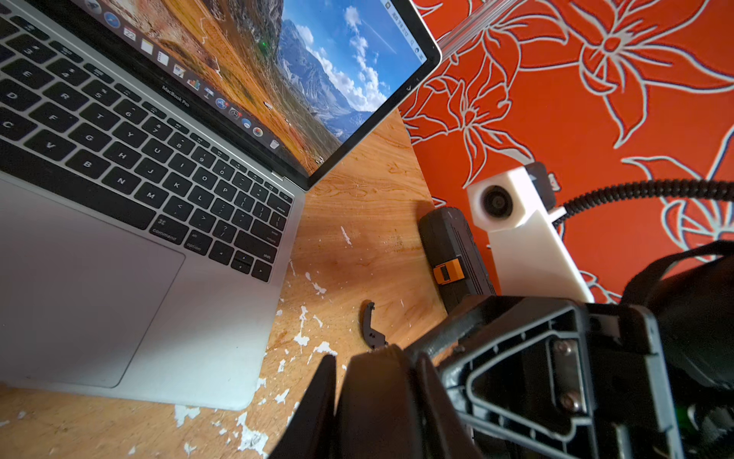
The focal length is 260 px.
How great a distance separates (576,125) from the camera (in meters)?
0.576

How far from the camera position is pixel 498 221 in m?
0.160

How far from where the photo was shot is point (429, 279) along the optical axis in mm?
513

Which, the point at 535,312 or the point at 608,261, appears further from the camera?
the point at 608,261

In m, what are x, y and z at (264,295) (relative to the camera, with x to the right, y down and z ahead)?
(-0.098, 0.063, 0.237)

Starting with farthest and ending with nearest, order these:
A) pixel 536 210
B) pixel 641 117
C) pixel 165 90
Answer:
pixel 641 117 → pixel 165 90 → pixel 536 210

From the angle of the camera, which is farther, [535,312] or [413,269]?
[413,269]

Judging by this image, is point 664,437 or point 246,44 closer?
point 664,437

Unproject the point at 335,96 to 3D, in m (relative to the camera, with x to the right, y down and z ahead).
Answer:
(-0.035, -0.115, 0.252)

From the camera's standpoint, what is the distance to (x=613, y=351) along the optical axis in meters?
0.115

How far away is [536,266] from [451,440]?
13.0cm

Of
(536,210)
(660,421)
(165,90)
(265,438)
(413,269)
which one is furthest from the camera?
(413,269)

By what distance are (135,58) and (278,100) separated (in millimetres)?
115

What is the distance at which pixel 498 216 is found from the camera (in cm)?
16.0

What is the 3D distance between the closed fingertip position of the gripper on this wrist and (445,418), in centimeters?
3.8

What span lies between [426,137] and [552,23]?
1.208ft

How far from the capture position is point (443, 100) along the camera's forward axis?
0.757 meters

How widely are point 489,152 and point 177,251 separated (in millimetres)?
699

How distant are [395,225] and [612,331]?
0.373 meters

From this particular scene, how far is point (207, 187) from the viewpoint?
234mm

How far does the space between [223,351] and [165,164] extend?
5.94 inches

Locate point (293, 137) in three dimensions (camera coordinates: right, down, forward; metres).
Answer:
(-0.084, -0.086, 0.276)

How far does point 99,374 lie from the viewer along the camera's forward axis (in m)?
0.148

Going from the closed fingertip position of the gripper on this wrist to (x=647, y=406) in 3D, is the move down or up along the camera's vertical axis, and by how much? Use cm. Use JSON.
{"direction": "down", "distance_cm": 2.0}

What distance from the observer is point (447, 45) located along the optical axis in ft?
2.459

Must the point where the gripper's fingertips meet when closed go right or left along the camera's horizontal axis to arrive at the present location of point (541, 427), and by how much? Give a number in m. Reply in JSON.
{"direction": "right", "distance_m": 0.071}

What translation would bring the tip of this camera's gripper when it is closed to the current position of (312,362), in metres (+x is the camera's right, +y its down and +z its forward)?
(-0.060, 0.082, 0.164)
